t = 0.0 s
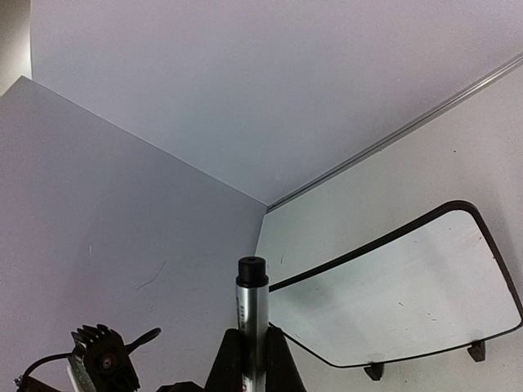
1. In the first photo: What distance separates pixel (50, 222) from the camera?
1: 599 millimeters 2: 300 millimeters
1
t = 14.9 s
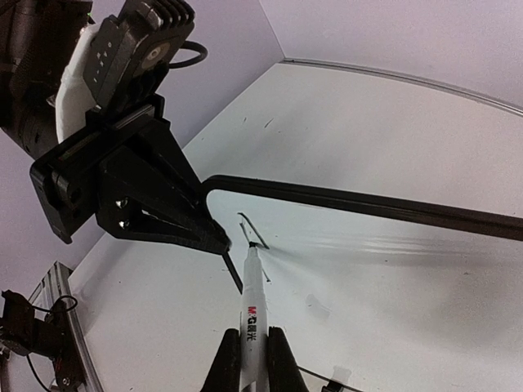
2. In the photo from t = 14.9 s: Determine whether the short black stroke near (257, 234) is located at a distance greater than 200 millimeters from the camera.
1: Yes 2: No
2
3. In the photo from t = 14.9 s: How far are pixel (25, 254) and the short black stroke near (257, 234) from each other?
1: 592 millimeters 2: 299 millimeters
1
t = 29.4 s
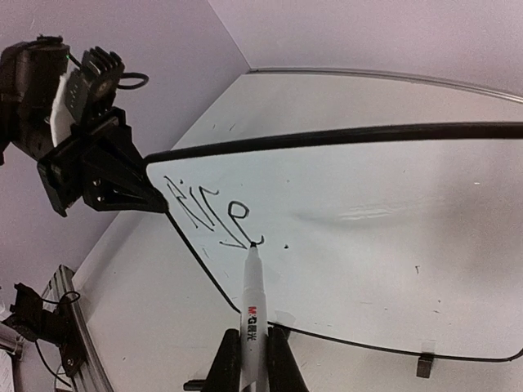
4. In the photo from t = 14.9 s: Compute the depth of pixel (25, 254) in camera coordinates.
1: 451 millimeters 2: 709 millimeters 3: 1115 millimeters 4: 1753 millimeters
1
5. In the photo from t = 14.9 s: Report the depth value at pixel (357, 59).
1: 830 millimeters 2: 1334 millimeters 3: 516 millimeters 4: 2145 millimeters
3
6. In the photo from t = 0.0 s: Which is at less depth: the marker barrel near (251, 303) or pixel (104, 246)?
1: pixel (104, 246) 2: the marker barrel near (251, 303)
2
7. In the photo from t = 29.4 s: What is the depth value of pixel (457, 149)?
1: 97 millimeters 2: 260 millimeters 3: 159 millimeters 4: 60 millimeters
1
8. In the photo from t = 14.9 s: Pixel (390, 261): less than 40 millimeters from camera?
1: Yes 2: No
2
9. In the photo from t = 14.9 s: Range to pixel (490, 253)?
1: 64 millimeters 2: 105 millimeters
1
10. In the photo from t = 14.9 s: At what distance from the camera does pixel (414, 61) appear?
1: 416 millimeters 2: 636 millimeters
1
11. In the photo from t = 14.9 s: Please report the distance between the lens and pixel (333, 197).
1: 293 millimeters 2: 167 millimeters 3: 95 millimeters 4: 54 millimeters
3
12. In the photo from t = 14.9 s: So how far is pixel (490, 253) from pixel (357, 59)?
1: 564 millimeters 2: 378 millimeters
1
